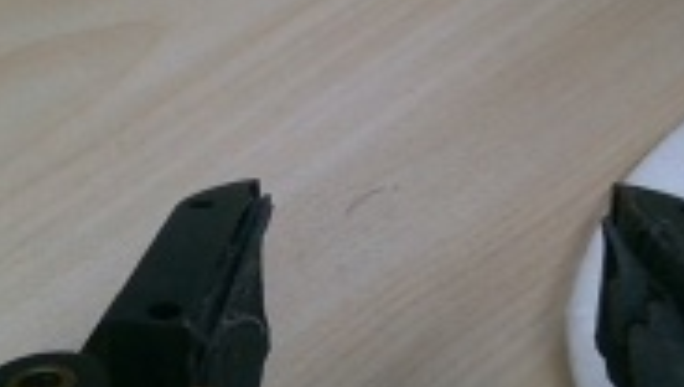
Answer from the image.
<question>How much distance separates the camera from the spot at (42, 113), in centimetres? Digits only.</question>
<answer>16.2</answer>
<question>How far is the spot at (94, 57) from the spot at (581, 225), in centimetres? Digits only.</question>
<answer>10.6</answer>
<question>I want to know how far the spot at (273, 27) is from the camera. Answer in centimetres. Digits only.</question>
<answer>17.9</answer>
